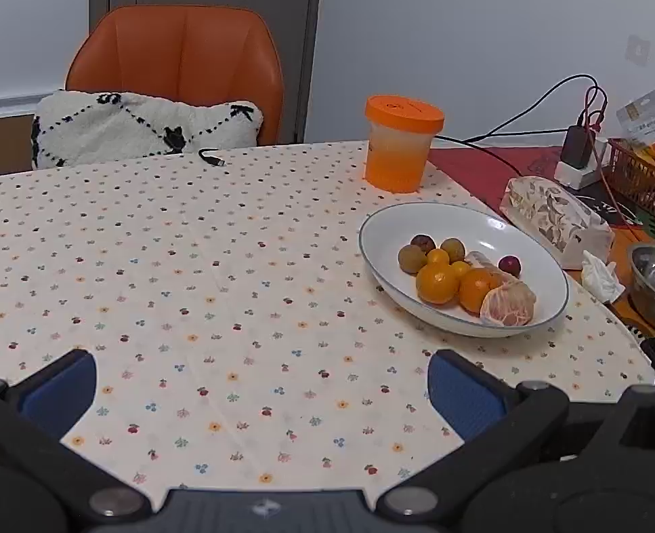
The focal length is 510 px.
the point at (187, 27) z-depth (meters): 0.980
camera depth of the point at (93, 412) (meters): 0.291
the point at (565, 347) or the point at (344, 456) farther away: point at (565, 347)
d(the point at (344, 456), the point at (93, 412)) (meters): 0.162
